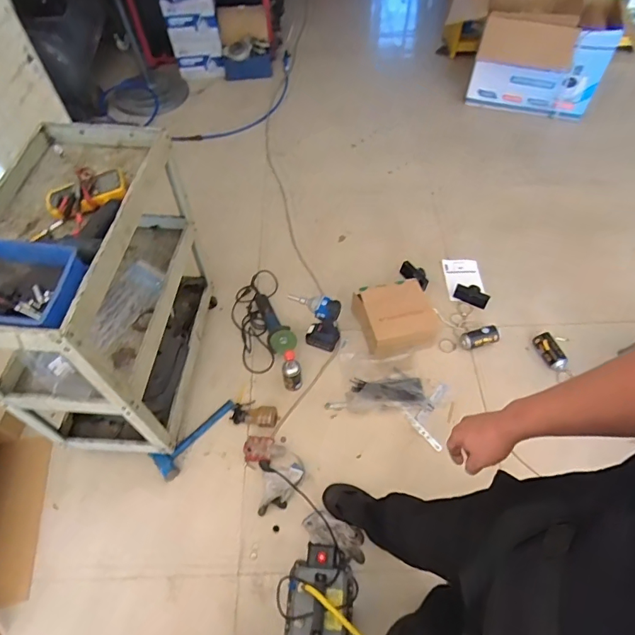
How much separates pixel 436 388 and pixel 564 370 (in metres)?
0.469

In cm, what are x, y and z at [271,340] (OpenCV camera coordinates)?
(-16.6, 8.2, 158.1)

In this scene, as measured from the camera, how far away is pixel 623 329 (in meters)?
1.711

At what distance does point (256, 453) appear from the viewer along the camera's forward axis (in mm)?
1396

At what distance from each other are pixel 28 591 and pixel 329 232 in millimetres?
1604

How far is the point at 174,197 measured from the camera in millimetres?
1361

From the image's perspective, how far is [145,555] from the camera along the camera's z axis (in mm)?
1279

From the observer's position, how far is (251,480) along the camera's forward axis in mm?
1375

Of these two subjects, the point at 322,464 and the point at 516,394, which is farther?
the point at 516,394

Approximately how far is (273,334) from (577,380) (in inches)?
47.15

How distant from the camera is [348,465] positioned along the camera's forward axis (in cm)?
142.2

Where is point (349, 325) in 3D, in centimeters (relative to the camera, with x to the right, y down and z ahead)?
(13.0, 3.2, 180.4)

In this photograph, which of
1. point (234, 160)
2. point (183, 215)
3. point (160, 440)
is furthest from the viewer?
point (234, 160)

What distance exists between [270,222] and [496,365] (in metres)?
1.116

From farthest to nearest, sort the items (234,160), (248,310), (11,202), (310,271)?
1. (234,160)
2. (310,271)
3. (248,310)
4. (11,202)

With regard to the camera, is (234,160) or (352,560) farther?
(234,160)

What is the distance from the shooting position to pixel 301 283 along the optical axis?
1.884 metres

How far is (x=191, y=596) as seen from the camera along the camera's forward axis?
1.228m

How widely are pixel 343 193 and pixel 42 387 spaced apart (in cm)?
146.4

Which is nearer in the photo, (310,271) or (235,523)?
(235,523)

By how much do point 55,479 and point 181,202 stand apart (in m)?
0.950

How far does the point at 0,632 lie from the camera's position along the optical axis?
1.176 m

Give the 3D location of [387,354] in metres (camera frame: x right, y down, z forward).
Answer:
(0.254, 0.133, 1.596)
